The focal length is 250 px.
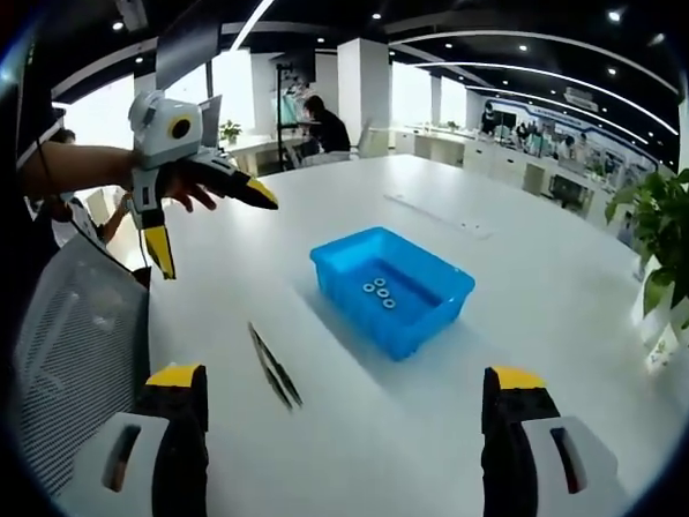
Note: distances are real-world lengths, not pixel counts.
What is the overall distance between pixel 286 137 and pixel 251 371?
247.8cm

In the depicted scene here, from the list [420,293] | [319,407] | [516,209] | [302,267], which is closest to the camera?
[319,407]

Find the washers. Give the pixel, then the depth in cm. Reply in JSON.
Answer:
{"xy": [379, 291], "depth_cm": 30.7}

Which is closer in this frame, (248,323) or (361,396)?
(361,396)

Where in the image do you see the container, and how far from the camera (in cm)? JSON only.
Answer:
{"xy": [421, 331], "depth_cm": 21.0}

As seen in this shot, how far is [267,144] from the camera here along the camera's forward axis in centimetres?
206.9

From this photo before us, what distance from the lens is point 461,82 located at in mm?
4128

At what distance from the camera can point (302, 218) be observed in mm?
512

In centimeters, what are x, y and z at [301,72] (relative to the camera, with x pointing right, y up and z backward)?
(-33.8, 144.9, -147.1)

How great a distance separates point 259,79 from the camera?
9.310 ft

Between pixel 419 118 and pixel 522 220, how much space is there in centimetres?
462.0

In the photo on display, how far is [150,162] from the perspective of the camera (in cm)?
17.3

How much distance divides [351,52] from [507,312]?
14.690 feet

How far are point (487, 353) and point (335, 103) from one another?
174.98 inches

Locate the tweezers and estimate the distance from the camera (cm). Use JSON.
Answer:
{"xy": [275, 367], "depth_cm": 21.8}

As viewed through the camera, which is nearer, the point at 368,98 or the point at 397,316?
the point at 397,316

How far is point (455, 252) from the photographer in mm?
389

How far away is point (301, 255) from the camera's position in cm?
39.0

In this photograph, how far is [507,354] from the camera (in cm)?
21.1

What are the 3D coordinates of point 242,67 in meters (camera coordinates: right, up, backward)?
(-1.556, 2.906, -2.622)
